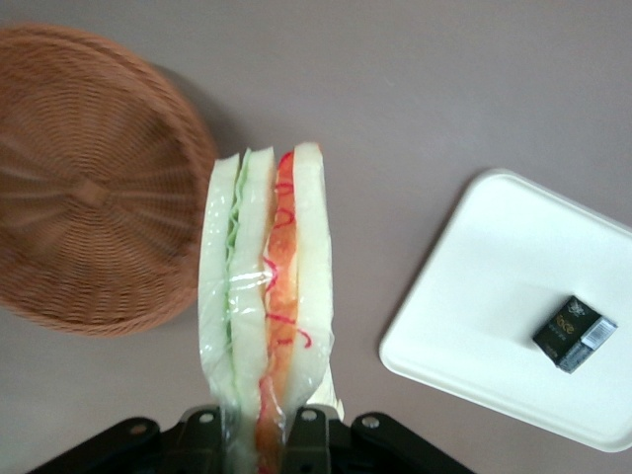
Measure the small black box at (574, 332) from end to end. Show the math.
Real size ≈ 6.9 cm
Edge pixels: (550, 357), (595, 311)
Apparent size = √((595 - 550)² + (357 - 311)²) = 64 px
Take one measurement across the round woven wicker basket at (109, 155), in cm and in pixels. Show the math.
Real size ≈ 28.3 cm
Edge pixels: (108, 41), (108, 335)
Apparent size = 335 - 41 = 294 px
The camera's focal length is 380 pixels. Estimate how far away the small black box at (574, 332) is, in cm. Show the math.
Distance from the camera = focal length · real size / apparent size = 380 · 6.9 / 64 = 41.0 cm
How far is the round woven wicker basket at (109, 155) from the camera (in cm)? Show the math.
Distance from the camera = focal length · real size / apparent size = 380 · 28.3 / 294 = 36.6 cm
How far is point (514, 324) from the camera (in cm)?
45.9
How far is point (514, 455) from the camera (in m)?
0.521
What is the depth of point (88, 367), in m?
0.477
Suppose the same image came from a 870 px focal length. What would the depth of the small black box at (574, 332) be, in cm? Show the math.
Distance from the camera = focal length · real size / apparent size = 870 · 6.9 / 64 = 93.8 cm
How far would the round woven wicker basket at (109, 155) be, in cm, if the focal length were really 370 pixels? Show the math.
Distance from the camera = focal length · real size / apparent size = 370 · 28.3 / 294 = 35.6 cm
